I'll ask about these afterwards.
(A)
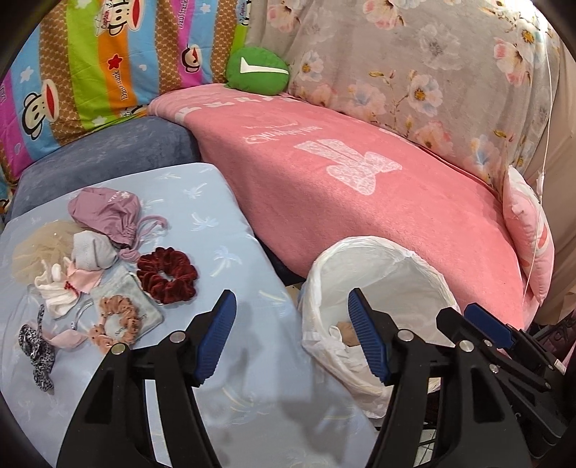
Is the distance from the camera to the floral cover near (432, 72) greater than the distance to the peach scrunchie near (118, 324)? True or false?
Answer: true
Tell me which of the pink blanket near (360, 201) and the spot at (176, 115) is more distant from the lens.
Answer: the spot at (176, 115)
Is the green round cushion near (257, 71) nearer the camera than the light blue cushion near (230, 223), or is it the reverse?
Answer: the light blue cushion
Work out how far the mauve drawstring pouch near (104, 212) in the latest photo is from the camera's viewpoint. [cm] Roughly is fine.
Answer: approx. 25 centimeters
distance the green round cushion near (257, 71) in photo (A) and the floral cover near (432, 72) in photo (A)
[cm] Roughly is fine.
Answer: approx. 84 centimeters
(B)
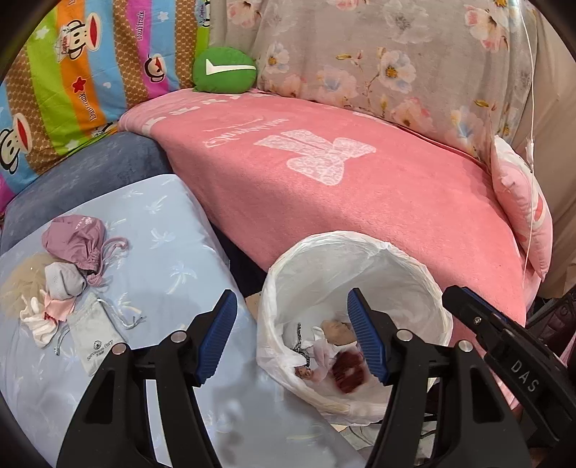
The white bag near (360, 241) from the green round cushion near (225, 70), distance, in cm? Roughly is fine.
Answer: approx. 110 centimeters
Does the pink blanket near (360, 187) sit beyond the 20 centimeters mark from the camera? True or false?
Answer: true
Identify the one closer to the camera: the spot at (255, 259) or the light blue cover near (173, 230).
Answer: the light blue cover near (173, 230)
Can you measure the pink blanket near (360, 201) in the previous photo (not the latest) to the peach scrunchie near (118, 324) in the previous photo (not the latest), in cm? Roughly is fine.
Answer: approx. 41 centimeters
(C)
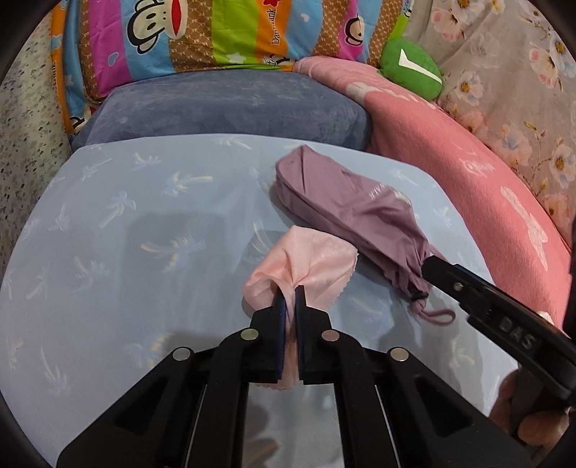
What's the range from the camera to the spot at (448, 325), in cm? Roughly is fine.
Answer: approx. 17 centimeters
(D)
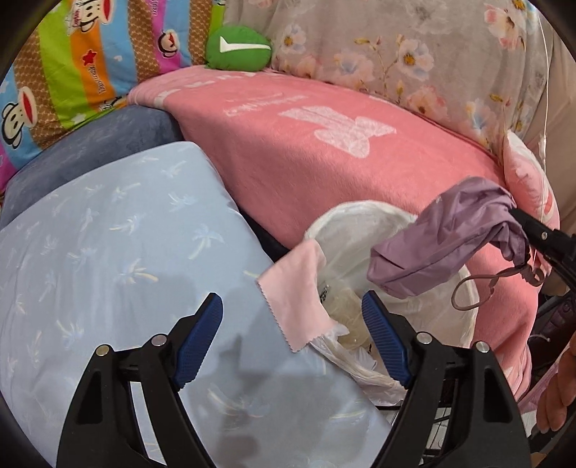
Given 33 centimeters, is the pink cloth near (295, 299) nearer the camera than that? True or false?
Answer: true
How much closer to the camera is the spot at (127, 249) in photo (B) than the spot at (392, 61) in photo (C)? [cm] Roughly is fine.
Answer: 46 centimeters
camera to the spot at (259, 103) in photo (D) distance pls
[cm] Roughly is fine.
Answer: approx. 47 centimeters
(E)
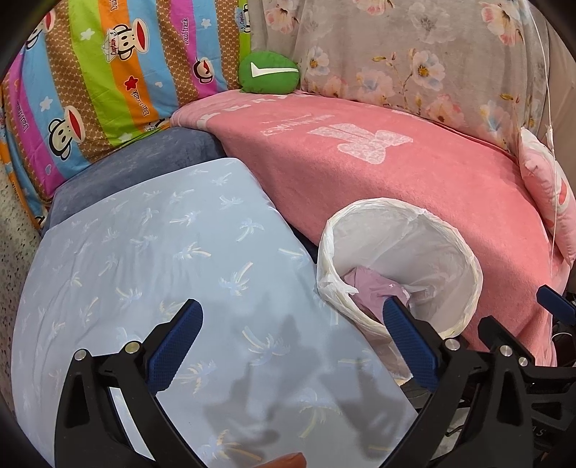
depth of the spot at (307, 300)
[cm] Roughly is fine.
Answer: approx. 24 centimeters
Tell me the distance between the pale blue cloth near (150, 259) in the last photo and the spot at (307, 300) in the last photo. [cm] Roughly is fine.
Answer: approx. 24 centimeters
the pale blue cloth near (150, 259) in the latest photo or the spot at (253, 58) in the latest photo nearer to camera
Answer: the pale blue cloth near (150, 259) in the latest photo
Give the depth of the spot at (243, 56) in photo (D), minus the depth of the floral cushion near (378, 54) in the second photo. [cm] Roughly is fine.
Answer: 23 centimeters
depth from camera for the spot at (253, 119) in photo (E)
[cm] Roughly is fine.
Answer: approx. 63 centimeters
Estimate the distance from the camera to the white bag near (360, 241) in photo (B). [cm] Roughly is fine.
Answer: approx. 32 centimeters
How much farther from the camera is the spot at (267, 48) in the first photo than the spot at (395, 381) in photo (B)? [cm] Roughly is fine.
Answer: 85 centimeters
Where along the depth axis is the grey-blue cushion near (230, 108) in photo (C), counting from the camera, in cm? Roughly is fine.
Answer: approx. 37 centimeters
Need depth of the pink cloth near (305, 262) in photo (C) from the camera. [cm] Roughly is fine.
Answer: approx. 13 centimeters
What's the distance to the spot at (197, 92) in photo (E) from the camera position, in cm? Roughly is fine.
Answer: approx. 88 centimeters
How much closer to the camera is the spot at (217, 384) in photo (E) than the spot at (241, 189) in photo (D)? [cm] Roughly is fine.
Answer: 33 centimeters
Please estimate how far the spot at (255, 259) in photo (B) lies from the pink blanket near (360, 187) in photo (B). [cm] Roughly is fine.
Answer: approx. 28 centimeters
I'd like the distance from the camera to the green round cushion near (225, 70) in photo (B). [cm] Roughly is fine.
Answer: approx. 86 centimeters
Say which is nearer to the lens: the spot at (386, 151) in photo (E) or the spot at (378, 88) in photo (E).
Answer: the spot at (386, 151) in photo (E)
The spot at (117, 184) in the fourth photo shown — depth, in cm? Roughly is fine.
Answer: approx. 28 centimeters
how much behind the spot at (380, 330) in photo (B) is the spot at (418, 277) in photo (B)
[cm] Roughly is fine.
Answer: approx. 20 centimeters
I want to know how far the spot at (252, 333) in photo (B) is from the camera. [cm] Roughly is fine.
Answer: approx. 22 centimeters
